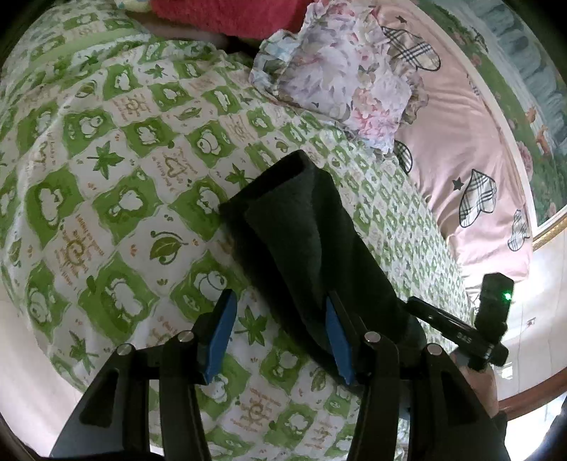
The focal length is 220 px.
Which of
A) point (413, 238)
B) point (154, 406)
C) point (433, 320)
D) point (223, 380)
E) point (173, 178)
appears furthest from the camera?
point (413, 238)

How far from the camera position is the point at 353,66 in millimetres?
279

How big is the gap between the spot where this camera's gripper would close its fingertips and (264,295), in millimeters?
31

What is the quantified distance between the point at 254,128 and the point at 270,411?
27.7 centimetres

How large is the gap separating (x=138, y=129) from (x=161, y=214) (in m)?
0.08

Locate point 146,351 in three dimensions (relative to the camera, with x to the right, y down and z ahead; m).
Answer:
(-0.054, 0.046, 0.069)

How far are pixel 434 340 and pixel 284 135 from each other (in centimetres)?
51.5

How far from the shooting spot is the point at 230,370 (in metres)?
0.12

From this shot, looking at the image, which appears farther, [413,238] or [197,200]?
[413,238]

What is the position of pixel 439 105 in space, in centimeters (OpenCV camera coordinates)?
(43.8, -36.3, 38.8)

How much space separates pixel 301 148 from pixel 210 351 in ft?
0.90

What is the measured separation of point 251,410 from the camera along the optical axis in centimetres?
11.9

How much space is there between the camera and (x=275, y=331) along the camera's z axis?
0.504 ft

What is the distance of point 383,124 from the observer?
41.1 cm

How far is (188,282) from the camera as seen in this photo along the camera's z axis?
0.420 ft

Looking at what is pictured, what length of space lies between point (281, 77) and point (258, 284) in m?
0.32

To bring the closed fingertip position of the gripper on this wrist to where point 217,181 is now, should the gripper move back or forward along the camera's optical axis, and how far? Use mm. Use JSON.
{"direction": "forward", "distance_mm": 41}

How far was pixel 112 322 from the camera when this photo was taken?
0.09 metres

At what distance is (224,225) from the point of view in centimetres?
16.1

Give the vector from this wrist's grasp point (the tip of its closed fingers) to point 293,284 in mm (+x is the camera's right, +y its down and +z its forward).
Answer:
(10, -5, 12)

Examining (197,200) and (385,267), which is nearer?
(197,200)

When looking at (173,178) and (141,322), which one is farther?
(173,178)

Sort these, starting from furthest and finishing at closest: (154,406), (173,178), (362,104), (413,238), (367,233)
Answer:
1. (413,238)
2. (362,104)
3. (367,233)
4. (173,178)
5. (154,406)

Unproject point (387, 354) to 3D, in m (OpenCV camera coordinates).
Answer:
(0.039, 0.041, 0.063)

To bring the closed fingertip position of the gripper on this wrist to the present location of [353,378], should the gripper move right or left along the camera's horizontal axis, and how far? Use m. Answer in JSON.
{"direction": "right", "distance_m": 0.028}

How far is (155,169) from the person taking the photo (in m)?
0.14

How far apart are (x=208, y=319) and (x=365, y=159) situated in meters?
0.45
